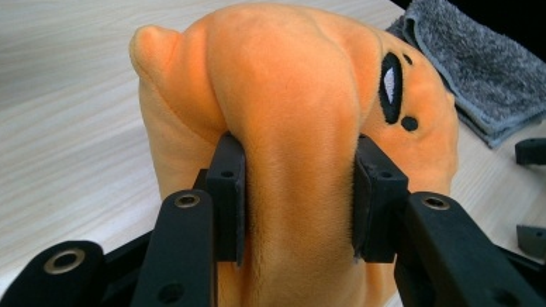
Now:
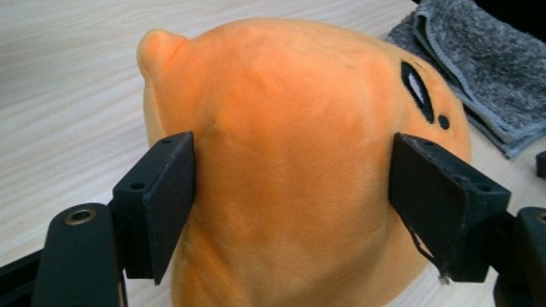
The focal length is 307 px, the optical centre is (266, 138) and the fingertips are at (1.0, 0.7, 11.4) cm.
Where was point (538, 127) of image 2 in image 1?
[516, 119]
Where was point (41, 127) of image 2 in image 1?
[60, 119]
